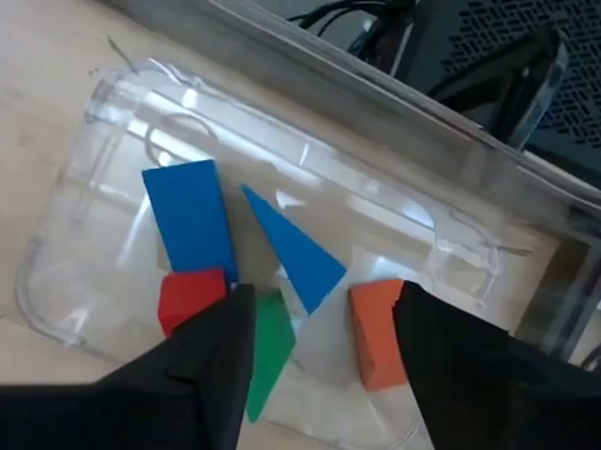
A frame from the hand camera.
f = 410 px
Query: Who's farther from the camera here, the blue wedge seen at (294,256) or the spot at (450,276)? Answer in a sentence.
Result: The spot at (450,276) lies farther out.
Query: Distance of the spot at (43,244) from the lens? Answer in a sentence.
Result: I'd say 193 mm.
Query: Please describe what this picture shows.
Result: Dark gripper fingers are positioned over a clear plastic container holding several coloured blocks, with a second container edge and dark items in the upper right.
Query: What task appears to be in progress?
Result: Apparently picking up or placing blocks
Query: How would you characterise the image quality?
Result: The image is somewhat soft and lacking in fine detail, with bright reflections on the clear plastic.
